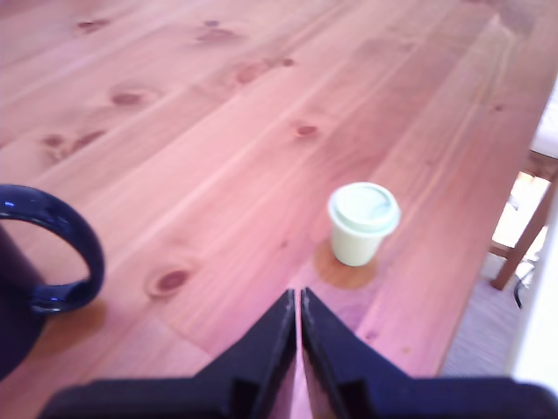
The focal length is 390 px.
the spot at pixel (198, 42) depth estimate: 40.0 centimeters
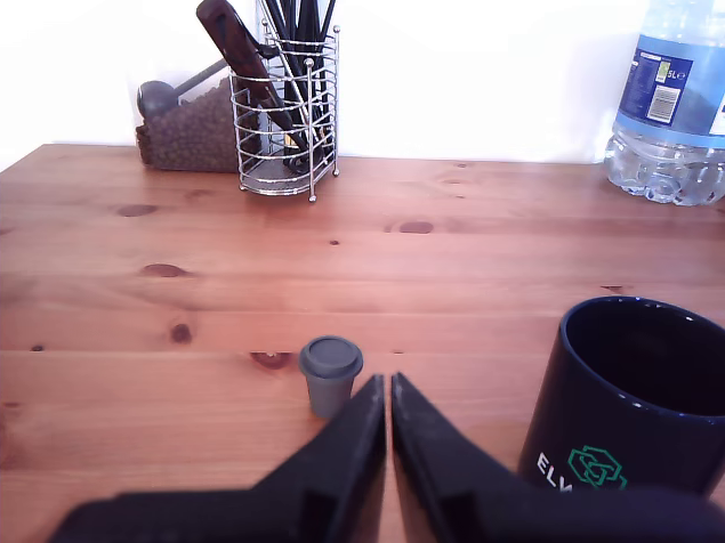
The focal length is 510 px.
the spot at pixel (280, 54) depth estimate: 51.7 centimeters
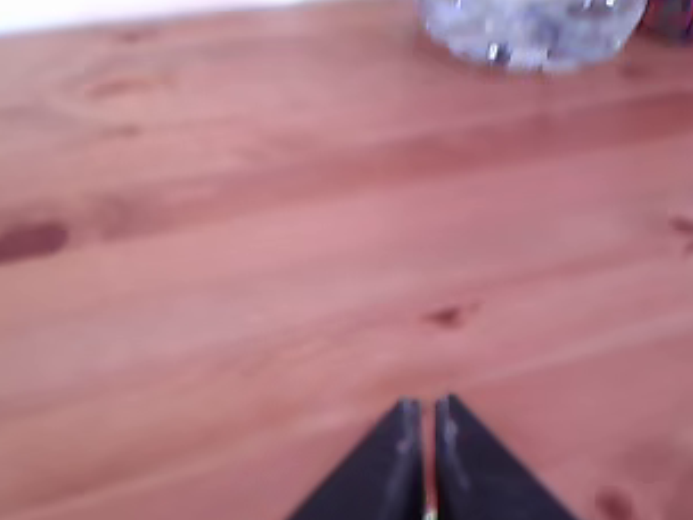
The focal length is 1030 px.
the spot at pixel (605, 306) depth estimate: 45.4 centimeters
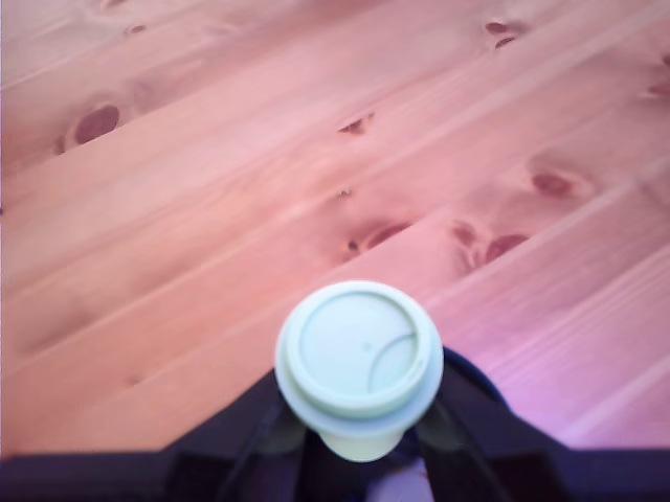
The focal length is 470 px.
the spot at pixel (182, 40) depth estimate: 39.6 centimeters
